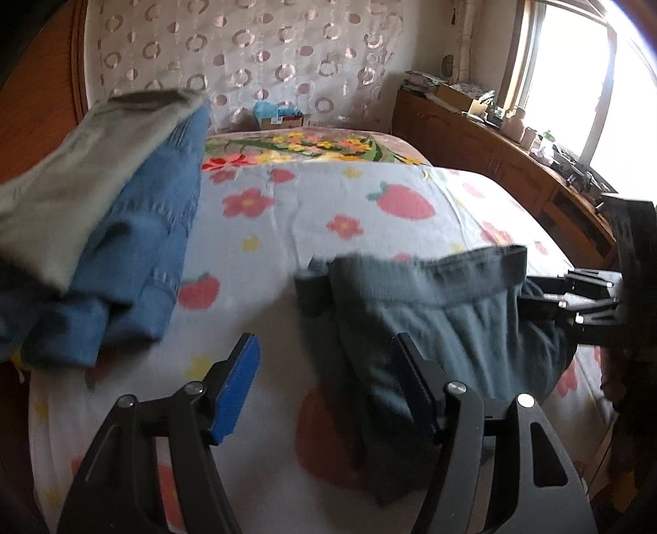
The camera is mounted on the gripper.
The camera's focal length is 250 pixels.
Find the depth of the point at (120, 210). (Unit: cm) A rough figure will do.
I'd say 10 centimetres.
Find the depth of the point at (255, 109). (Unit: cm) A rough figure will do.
I'd say 149 centimetres.
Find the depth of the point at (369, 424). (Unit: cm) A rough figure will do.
I'd say 11 centimetres.
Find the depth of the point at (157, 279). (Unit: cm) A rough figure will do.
I'd say 13 centimetres.
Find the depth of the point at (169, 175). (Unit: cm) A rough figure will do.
I'd say 13 centimetres.
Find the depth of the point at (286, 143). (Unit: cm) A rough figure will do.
I'd say 104 centimetres.
